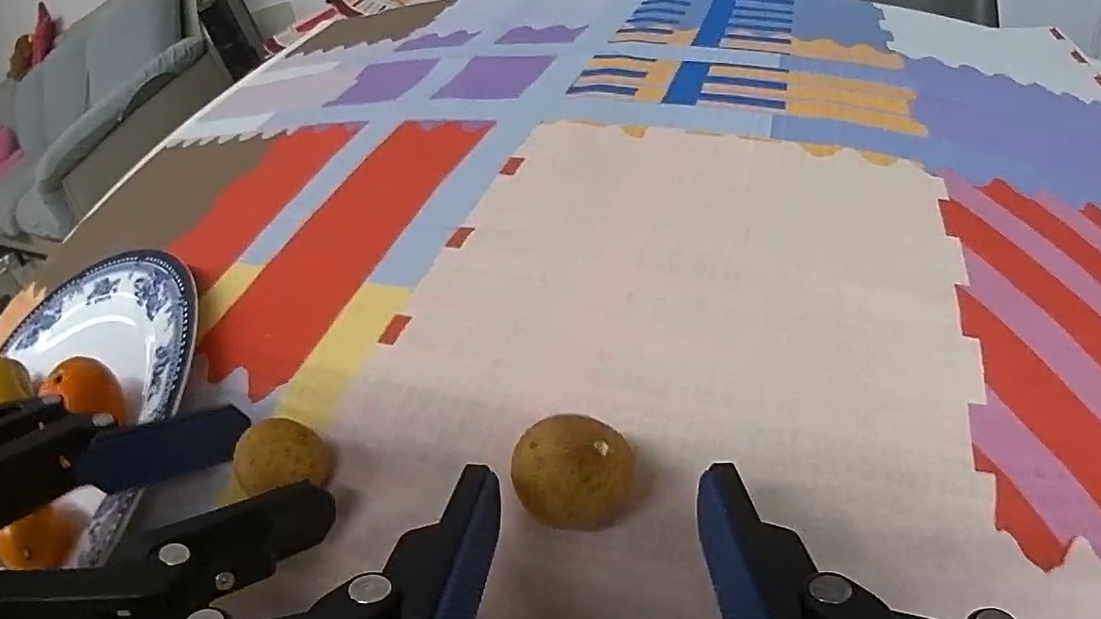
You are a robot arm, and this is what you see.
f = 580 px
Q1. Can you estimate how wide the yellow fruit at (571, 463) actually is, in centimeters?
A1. 2.8

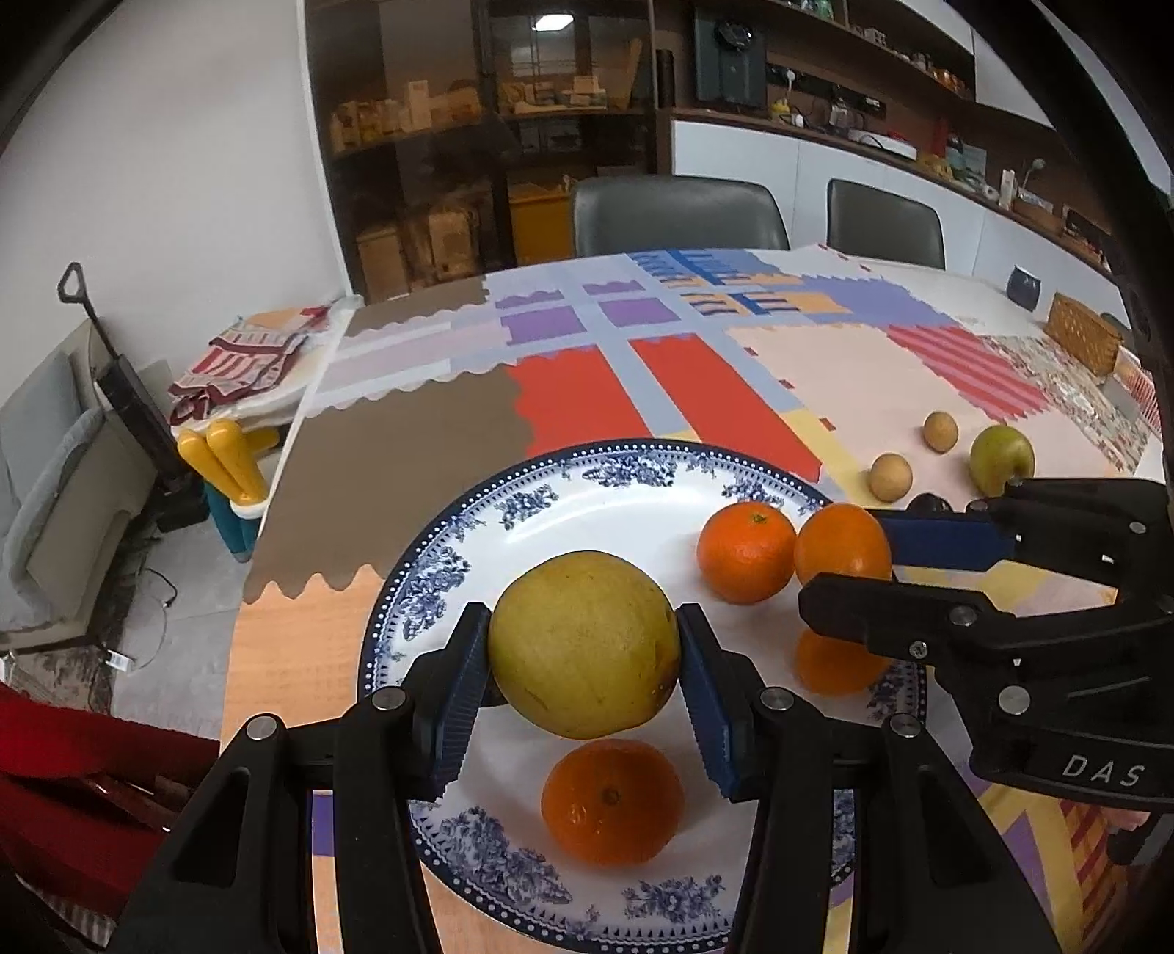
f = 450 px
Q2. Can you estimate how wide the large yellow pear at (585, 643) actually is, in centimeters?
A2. 4.5

